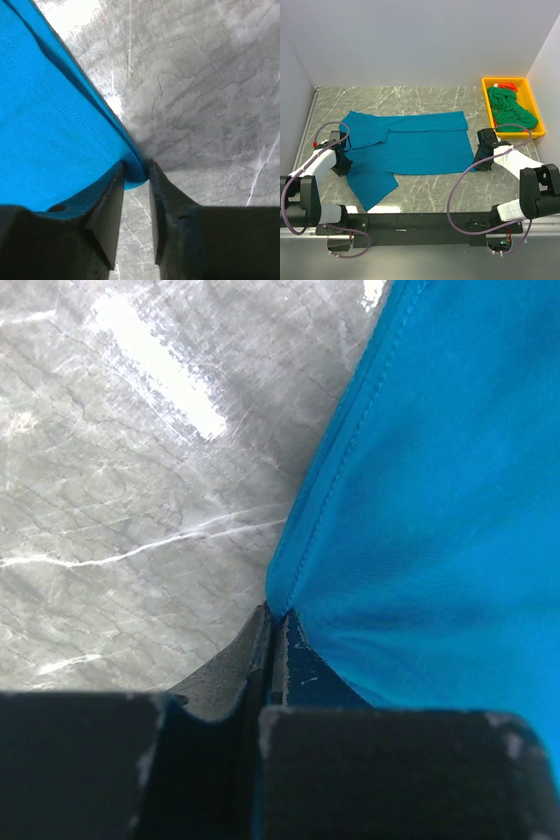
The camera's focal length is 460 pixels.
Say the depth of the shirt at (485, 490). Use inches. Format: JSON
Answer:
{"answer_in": 5.2}
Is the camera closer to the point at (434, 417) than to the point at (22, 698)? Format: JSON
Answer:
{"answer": false}
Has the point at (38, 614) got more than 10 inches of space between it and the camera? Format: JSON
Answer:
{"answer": false}
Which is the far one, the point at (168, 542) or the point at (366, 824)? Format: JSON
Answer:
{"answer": "point at (168, 542)"}
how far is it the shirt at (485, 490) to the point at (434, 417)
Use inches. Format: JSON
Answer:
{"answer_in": 1.1}
